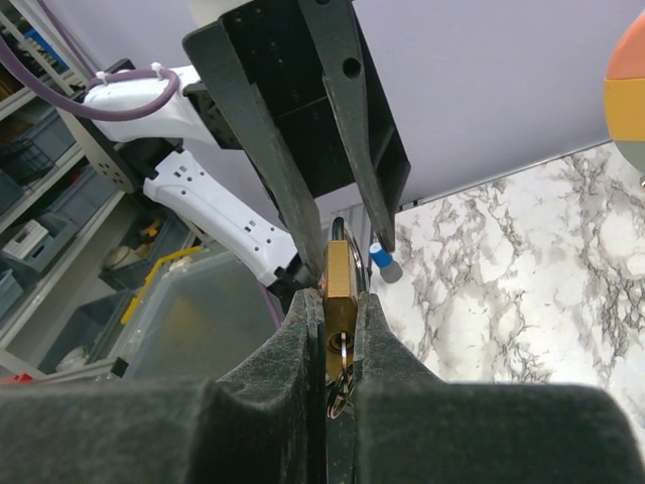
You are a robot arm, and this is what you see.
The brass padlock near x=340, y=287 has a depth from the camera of 13.3 cm.
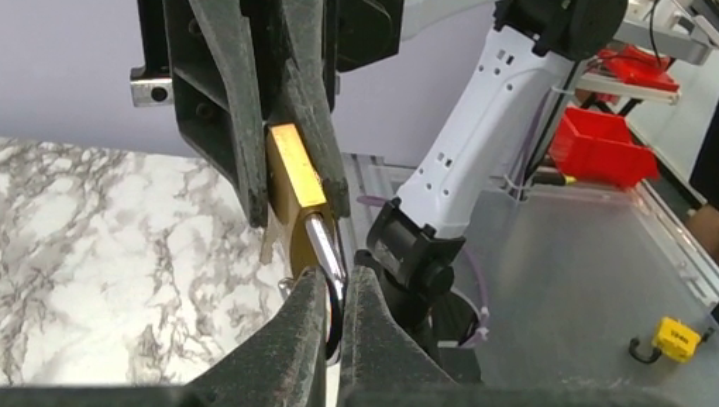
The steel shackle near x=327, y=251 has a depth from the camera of 14.8 cm.
